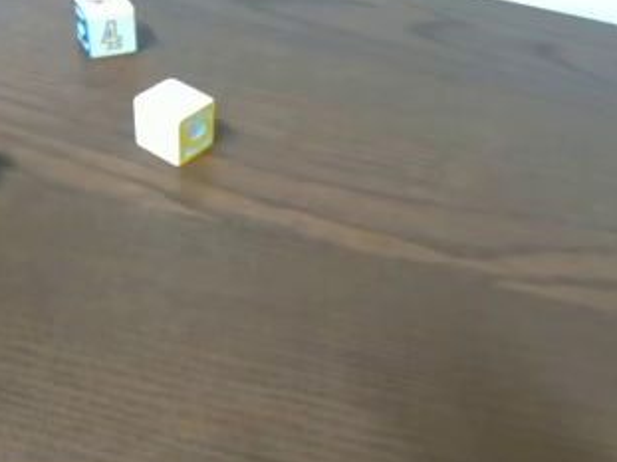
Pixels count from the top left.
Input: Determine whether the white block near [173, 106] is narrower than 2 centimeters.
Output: Nope.
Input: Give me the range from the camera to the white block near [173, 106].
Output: 327 millimeters.
